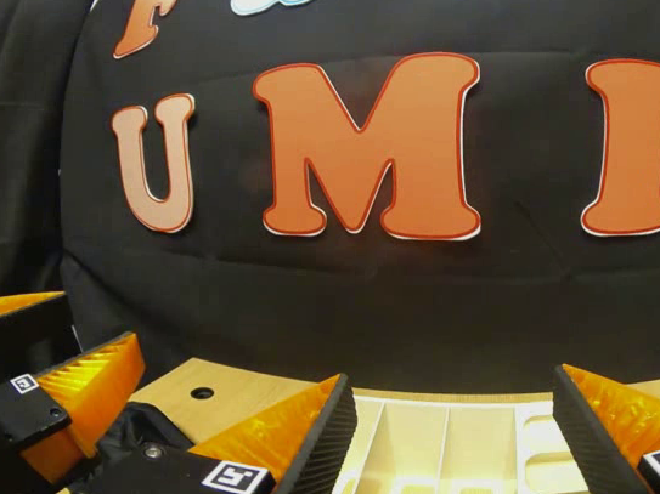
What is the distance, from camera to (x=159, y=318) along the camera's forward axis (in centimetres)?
95.5

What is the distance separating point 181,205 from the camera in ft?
2.572

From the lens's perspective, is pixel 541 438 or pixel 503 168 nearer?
pixel 541 438

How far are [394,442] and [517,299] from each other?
32.4 cm

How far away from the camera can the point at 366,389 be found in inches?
30.56

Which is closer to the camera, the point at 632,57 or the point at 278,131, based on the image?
the point at 632,57

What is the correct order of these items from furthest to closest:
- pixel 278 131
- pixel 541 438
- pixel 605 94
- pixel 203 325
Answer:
1. pixel 203 325
2. pixel 278 131
3. pixel 605 94
4. pixel 541 438

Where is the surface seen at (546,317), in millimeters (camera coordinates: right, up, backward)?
(350, -143, -574)

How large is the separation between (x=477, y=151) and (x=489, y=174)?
0.043 meters

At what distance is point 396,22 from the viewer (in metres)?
0.513

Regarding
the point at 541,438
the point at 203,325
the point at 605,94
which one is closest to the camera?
the point at 541,438

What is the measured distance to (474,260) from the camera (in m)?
0.587

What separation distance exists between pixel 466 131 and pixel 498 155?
0.209ft

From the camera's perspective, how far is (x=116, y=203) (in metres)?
0.894

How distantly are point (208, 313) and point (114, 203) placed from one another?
15.51 inches

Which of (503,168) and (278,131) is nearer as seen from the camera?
(503,168)

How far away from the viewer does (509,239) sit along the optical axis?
1.816 ft

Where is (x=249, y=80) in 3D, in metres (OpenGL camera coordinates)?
(-0.159, 0.324, -0.637)

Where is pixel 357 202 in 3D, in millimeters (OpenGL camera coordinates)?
(44, 81, -622)

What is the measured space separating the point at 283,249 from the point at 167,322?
46.9 cm

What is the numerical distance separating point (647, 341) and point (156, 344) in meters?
1.160

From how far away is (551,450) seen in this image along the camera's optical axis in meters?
0.323

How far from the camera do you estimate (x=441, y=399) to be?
27.69 inches
